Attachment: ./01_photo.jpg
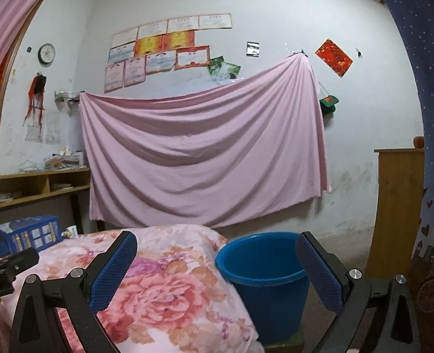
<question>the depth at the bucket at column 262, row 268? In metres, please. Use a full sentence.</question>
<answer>The camera sees the bucket at column 262, row 268 at a depth of 0.5 m.</answer>
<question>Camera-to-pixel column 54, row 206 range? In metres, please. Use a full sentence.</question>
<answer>Pixel column 54, row 206 is at a depth of 1.1 m.</answer>
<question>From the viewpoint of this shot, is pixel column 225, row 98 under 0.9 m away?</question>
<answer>no</answer>
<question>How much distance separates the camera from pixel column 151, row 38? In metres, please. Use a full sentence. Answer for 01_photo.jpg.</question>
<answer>Relative to the camera, pixel column 151, row 38 sits at a depth of 1.3 m.</answer>
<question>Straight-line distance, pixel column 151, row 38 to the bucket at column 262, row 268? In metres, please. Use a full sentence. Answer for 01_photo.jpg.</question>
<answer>Pixel column 151, row 38 and the bucket at column 262, row 268 are 1.8 m apart.</answer>
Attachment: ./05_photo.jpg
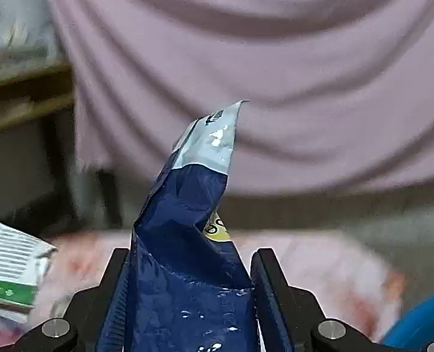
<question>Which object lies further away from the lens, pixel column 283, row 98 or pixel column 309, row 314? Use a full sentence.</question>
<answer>Of pixel column 283, row 98 and pixel column 309, row 314, the camera is farther from pixel column 283, row 98.</answer>
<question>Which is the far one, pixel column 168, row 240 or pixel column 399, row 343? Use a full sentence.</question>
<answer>In terms of distance to the camera, between pixel column 168, row 240 and pixel column 399, row 343 the larger belongs to pixel column 399, row 343.</answer>
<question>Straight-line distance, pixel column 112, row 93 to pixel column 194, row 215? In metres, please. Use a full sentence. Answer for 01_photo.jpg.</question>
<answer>The real-world distance between pixel column 112, row 93 and pixel column 194, row 215 is approximately 1.2 m.</answer>
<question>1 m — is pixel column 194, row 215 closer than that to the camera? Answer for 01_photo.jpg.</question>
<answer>no</answer>
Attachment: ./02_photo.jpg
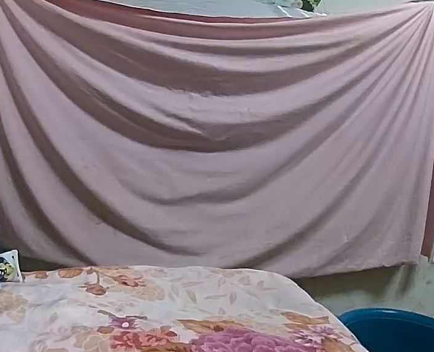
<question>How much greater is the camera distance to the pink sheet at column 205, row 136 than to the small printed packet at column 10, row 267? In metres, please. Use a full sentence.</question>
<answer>How much farther the pink sheet at column 205, row 136 is than the small printed packet at column 10, row 267 from the camera: 0.9 m.</answer>
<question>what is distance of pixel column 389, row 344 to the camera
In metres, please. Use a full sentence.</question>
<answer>From where the picture was taken, pixel column 389, row 344 is about 0.6 m away.</answer>
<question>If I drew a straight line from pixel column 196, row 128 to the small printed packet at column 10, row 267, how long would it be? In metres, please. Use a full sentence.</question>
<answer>The 3D distance between pixel column 196, row 128 and the small printed packet at column 10, row 267 comes to 0.9 m.</answer>
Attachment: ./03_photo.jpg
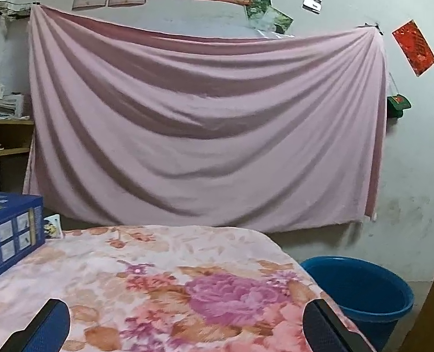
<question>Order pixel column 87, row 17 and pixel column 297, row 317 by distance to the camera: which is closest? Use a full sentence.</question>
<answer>Out of pixel column 87, row 17 and pixel column 297, row 317, closest to the camera is pixel column 297, row 317.</answer>
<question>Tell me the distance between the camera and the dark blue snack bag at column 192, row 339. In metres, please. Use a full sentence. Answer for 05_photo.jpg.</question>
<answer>Seen from the camera, the dark blue snack bag at column 192, row 339 lies at a depth of 0.1 m.</answer>
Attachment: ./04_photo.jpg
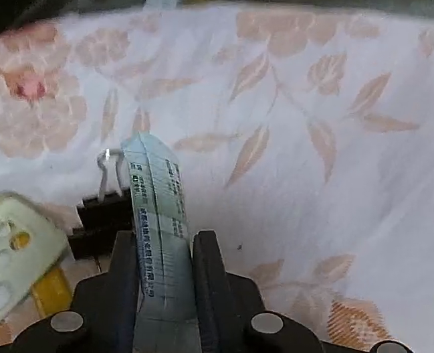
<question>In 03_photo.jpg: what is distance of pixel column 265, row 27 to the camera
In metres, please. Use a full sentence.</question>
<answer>The z-distance from the camera to pixel column 265, row 27 is 1.3 m.</answer>
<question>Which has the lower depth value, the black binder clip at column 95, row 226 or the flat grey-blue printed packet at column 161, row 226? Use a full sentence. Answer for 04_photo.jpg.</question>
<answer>Between the black binder clip at column 95, row 226 and the flat grey-blue printed packet at column 161, row 226, the one closer to the camera is the flat grey-blue printed packet.</answer>
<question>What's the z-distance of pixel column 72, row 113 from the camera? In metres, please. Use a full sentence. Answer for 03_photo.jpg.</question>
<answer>The camera is separated from pixel column 72, row 113 by 1.1 m.</answer>
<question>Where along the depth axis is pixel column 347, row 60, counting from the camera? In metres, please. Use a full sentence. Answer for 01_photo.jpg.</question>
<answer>In camera coordinates, pixel column 347, row 60 has a depth of 1.2 m.</answer>
